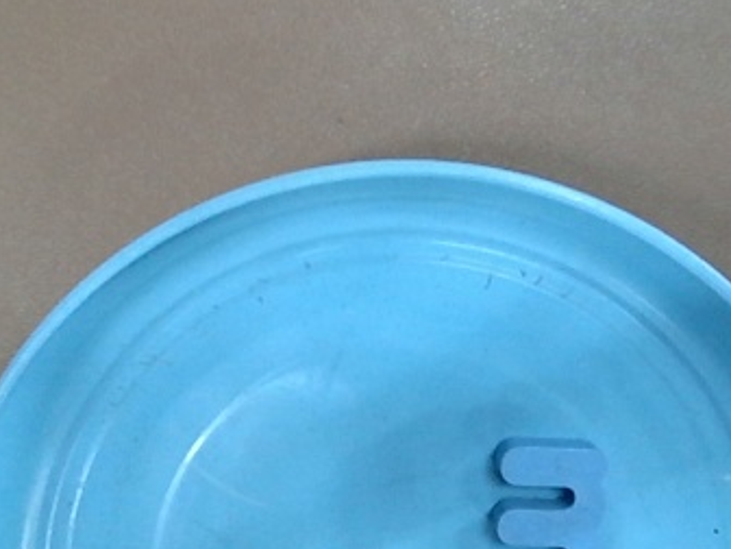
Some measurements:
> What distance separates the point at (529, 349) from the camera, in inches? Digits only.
7.4
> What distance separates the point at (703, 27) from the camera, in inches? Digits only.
7.4
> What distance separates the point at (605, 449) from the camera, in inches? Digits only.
7.5
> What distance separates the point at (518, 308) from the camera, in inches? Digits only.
7.3
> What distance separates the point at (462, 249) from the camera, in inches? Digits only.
7.2
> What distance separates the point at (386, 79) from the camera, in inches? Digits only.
7.5
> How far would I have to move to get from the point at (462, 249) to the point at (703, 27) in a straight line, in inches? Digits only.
2.9
